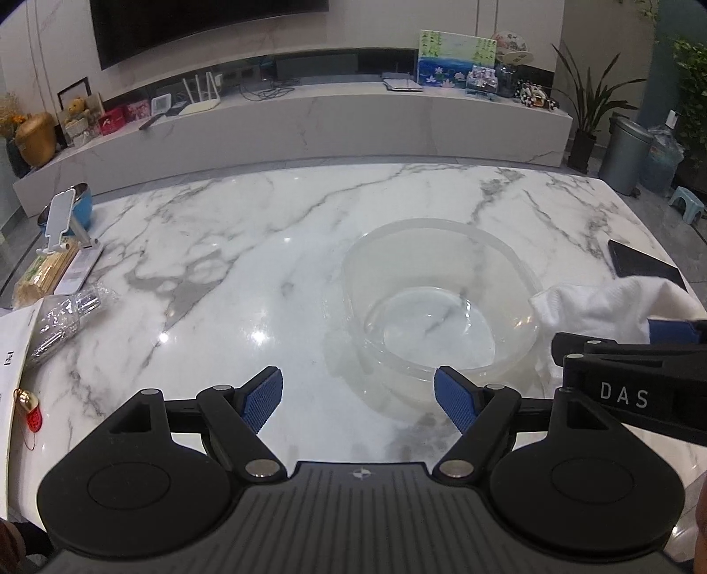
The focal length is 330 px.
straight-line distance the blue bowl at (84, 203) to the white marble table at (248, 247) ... 0.390 m.
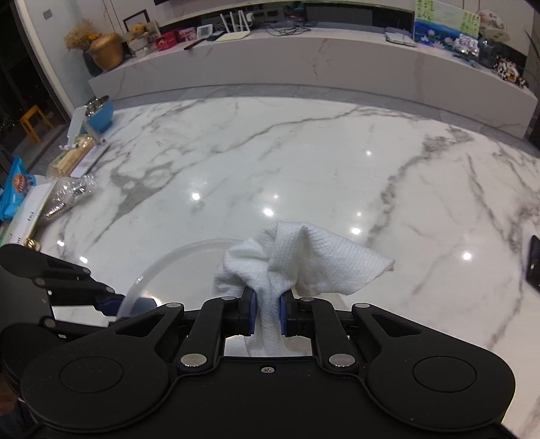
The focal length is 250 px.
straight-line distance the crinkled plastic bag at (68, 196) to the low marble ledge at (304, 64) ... 1.333 m.
